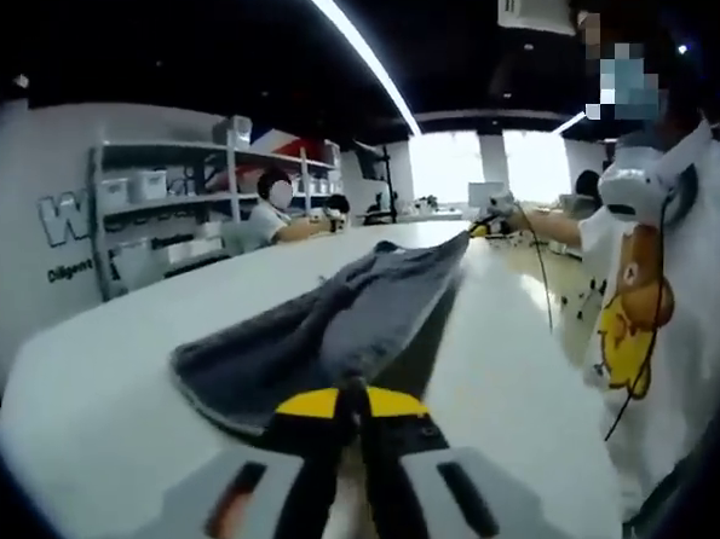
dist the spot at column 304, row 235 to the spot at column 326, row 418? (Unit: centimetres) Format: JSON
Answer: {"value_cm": 159.8}
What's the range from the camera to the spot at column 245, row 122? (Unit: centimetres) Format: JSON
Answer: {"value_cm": 252.9}
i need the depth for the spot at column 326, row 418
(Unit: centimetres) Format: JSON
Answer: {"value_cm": 8.5}
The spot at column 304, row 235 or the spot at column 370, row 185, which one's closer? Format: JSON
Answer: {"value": "spot at column 304, row 235"}
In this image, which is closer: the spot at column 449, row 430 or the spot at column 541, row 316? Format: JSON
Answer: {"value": "spot at column 449, row 430"}
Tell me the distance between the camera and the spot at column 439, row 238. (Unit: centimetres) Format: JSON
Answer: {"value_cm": 102.8}
